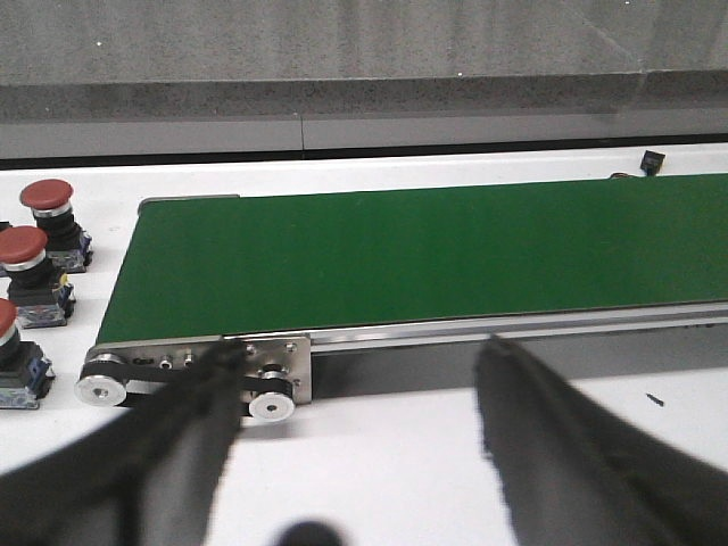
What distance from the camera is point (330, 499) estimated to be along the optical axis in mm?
333

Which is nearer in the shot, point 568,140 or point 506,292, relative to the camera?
point 506,292

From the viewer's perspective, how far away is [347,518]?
0.326m

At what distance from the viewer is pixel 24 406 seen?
1.226 ft

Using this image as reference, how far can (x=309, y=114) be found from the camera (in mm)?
601

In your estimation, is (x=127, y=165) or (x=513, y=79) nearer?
(x=513, y=79)

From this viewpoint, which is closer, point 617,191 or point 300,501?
point 300,501

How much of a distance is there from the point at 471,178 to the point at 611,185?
168mm

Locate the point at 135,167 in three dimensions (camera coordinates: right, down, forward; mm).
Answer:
(-250, -88, 613)

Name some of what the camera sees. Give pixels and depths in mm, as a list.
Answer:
- green conveyor belt [432,249]: 407 mm

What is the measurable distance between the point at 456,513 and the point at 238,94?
0.440 m

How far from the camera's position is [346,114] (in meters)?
0.605

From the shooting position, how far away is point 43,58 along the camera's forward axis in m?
0.600

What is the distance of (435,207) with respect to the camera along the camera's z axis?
449mm

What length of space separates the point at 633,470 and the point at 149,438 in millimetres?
64

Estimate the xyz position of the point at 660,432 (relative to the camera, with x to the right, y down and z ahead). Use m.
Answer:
(0.196, 0.123, 0.374)

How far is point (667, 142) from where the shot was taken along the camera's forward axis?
68.8 cm

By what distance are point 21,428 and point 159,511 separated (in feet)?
1.172
